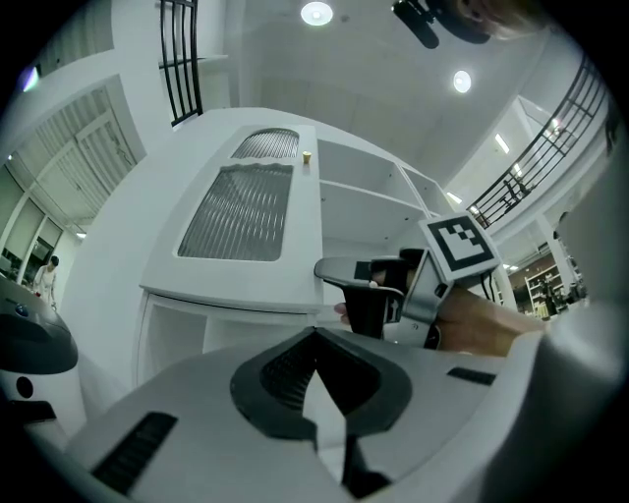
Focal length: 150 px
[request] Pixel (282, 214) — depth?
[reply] ~0.270 m.
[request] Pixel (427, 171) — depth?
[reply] ~3.880 m.
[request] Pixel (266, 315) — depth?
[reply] ~0.201 m.
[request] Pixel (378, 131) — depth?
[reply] ~3.428 m.
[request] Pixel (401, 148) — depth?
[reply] ~3.678 m.
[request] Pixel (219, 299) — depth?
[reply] ~0.182 m.
